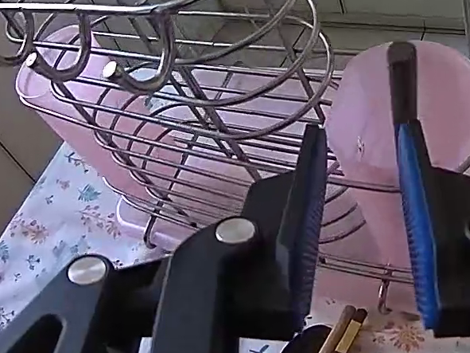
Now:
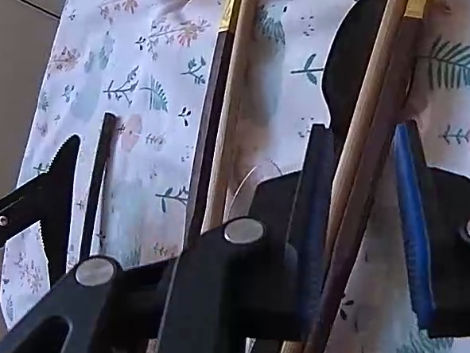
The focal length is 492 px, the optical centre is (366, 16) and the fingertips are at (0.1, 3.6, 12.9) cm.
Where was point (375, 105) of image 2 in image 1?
out of view
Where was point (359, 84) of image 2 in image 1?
out of view
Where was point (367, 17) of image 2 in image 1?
[311, 342]
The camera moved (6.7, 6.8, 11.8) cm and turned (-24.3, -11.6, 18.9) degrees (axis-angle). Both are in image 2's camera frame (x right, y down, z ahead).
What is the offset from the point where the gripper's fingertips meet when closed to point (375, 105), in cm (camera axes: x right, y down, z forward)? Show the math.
Same point in image 1: out of view, so can't triangulate
Depth by eye ≈ 16.0 cm
Right of the camera = (x - centre x) * depth / focal length = (375 - 366) * 16.0 / 492 = 0.3 cm
Down from the camera = (y - centre y) * depth / focal length = (105 - 16) * 16.0 / 492 = 2.9 cm
Offset = (right, down, depth) - fingertips = (0.3, 2.9, 16.0) - (0.1, 3.6, 12.9) = (0.2, -0.7, 3.1) cm
Would the fingertips close on that exact spot? no
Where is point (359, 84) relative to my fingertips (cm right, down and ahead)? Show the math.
Same point in image 1: out of view, so can't triangulate
Depth by eye ≈ 17.1 cm
Right of the camera = (x - centre x) * depth / focal length = (359 - 366) * 17.1 / 492 = -0.2 cm
Down from the camera = (y - centre y) * depth / focal length = (84 - 16) * 17.1 / 492 = 2.4 cm
Offset = (right, down, depth) - fingertips = (-0.2, 2.4, 17.1) - (0.1, 3.6, 12.9) = (-0.3, -1.2, 4.2) cm
Would the fingertips close on that exact spot? no
